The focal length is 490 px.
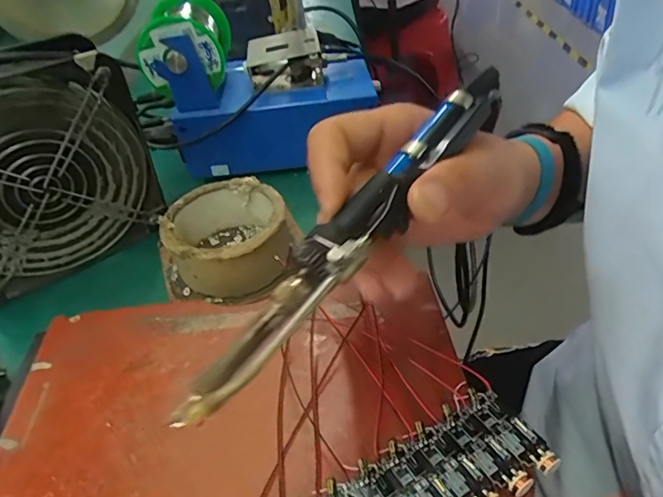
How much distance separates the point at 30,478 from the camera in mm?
223

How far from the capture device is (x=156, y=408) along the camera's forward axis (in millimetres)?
245

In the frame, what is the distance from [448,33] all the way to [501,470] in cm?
156.4

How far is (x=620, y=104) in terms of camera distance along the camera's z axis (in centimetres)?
24.8

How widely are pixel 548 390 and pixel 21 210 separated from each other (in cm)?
39.6

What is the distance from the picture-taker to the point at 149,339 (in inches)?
10.95

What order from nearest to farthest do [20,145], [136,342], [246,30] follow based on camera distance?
[136,342] → [20,145] → [246,30]

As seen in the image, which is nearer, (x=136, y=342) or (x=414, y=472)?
(x=414, y=472)

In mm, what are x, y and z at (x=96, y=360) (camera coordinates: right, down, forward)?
(-130, 62, 272)

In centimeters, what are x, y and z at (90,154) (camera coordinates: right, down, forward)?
(-16.7, -6.5, 34.1)

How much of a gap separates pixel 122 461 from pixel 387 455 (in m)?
0.12

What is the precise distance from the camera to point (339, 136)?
0.708 feet

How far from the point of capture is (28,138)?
1.011 feet

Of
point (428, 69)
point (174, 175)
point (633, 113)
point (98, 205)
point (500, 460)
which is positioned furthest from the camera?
point (428, 69)

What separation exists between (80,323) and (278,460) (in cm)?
15.5

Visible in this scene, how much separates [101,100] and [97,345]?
0.16 metres

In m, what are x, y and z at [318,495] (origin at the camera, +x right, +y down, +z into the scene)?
(-0.005, 0.104, 0.206)

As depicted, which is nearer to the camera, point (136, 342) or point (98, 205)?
point (136, 342)

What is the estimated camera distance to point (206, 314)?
29.1 centimetres

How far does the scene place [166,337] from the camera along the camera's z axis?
0.917ft

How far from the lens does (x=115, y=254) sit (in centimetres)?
40.0

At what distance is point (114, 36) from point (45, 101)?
379 millimetres

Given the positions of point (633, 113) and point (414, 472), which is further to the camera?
point (633, 113)
